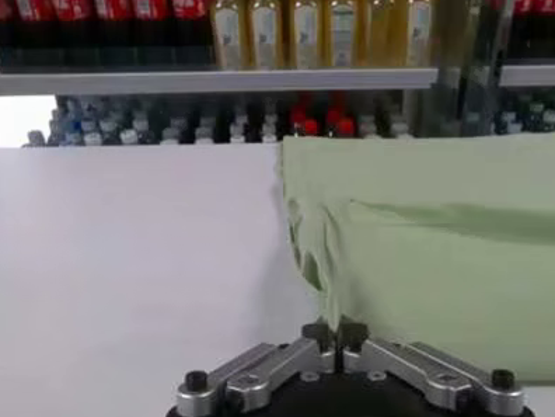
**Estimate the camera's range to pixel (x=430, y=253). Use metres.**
~0.283 m

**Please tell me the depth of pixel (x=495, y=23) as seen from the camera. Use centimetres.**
~73.6 cm

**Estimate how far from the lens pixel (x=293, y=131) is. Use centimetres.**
~101.0 cm

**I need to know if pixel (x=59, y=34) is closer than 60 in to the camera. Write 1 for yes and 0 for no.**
1

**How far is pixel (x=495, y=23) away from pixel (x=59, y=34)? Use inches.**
~30.7 in

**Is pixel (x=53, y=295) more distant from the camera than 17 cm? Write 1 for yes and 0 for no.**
1

